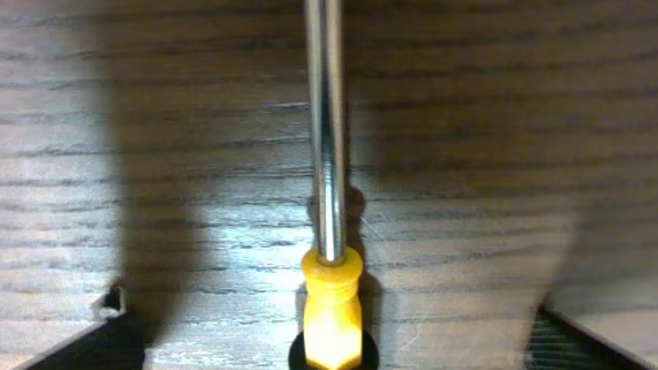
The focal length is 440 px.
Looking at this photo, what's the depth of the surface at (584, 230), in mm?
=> 81 mm
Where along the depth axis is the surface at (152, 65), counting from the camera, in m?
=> 0.067 m
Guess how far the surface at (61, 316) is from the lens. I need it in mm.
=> 95 mm
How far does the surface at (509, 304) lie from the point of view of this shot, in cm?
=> 9.1 cm
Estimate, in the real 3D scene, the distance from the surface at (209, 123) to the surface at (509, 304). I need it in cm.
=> 7.0 cm
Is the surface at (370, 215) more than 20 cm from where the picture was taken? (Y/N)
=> N
